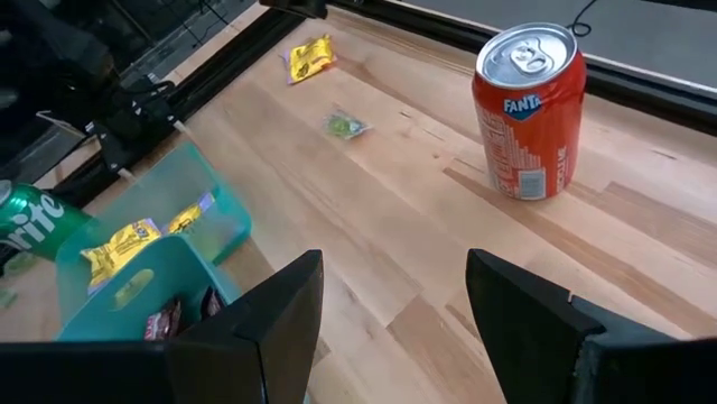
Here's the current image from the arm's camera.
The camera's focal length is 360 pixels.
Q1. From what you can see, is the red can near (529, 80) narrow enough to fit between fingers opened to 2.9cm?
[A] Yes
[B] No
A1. B

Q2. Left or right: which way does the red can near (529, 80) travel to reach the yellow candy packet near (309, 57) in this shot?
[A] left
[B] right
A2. A

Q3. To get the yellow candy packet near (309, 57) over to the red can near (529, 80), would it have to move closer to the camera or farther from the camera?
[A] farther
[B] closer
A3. B

